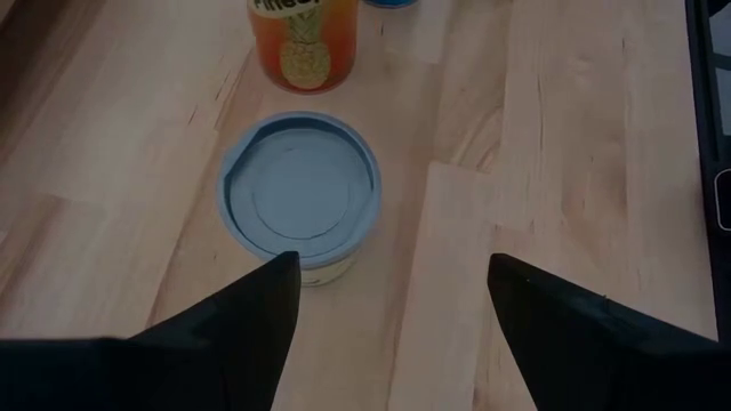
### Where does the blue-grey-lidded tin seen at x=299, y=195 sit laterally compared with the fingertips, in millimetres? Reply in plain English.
Relative to the jaws, the side-to-side position of the blue-grey-lidded tin seen at x=299, y=195 is 39 mm left.

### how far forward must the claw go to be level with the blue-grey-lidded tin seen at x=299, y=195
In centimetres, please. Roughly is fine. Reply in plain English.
Looking down the gripper's axis, the fingertips are behind the blue-grey-lidded tin seen at x=299, y=195 by 5 cm.

